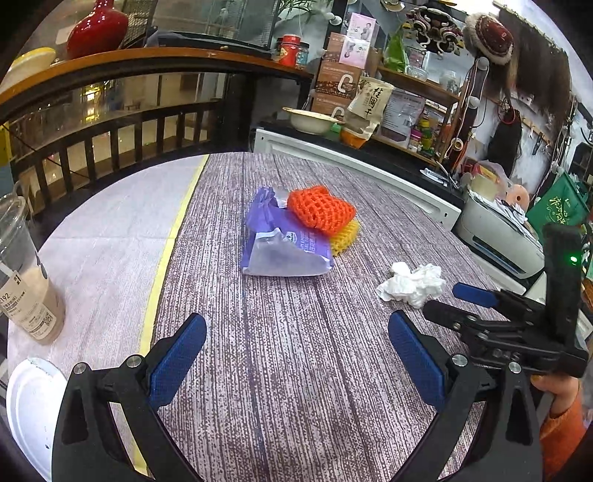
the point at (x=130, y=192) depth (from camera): 30.7 centimetres
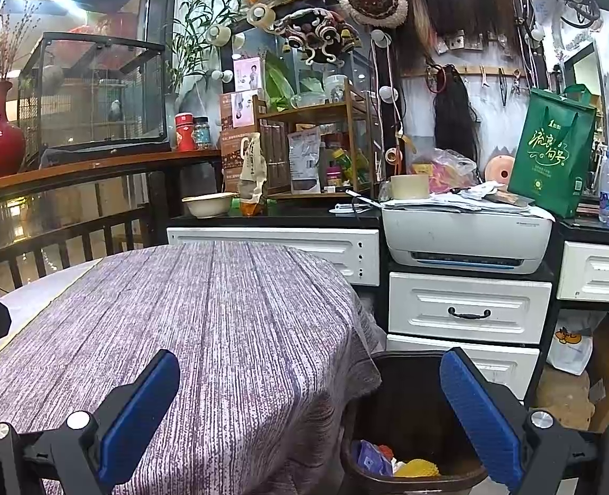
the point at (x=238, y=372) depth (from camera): 27.2 centimetres
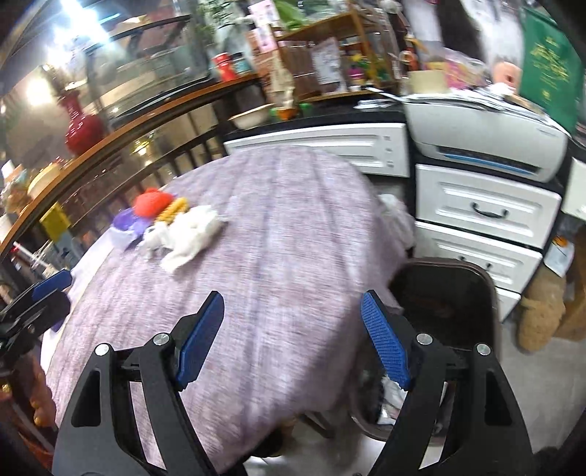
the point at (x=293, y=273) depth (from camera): 19.0 centimetres
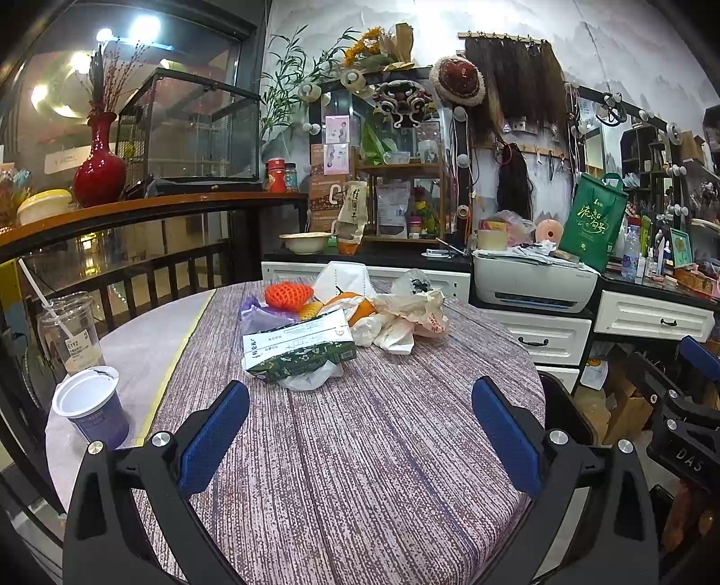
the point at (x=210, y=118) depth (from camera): 101.7 centimetres
